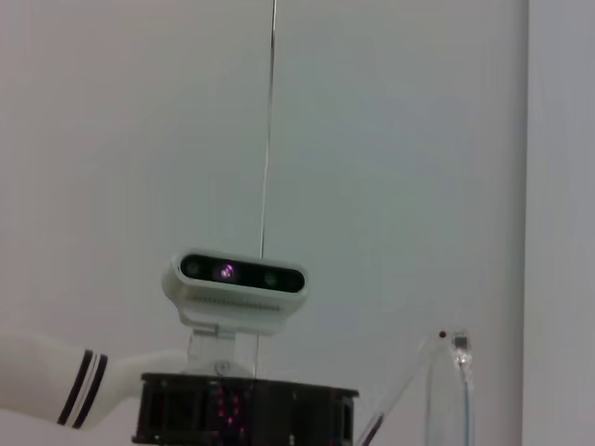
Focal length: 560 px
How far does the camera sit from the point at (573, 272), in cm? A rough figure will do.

About 69 cm.

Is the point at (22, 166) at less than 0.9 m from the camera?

Yes.

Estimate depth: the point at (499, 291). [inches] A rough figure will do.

About 32 in.

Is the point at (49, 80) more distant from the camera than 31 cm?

Yes.

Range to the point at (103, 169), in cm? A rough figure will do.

About 73 cm.

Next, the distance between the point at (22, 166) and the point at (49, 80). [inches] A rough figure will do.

About 4 in.

